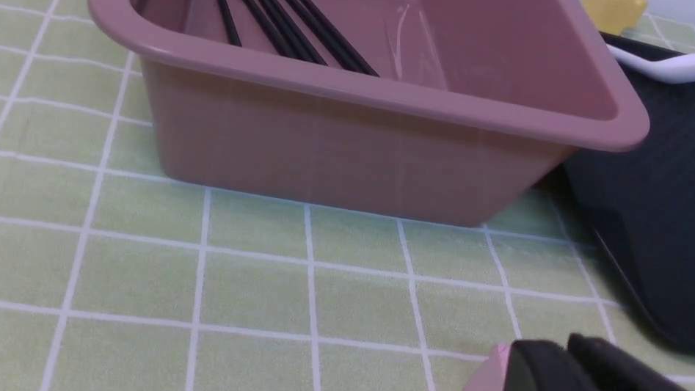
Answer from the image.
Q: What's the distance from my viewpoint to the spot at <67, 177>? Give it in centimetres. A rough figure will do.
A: It's about 28 centimetres away.
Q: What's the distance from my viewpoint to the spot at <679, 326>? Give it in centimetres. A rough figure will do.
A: It's about 32 centimetres away.
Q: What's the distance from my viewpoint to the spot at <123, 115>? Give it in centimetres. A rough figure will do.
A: It's about 32 centimetres away.
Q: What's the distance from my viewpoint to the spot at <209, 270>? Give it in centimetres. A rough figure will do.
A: It's about 27 centimetres away.
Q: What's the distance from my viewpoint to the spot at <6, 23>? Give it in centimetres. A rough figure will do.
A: It's about 35 centimetres away.
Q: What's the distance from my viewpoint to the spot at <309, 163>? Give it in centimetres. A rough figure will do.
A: It's about 29 centimetres away.
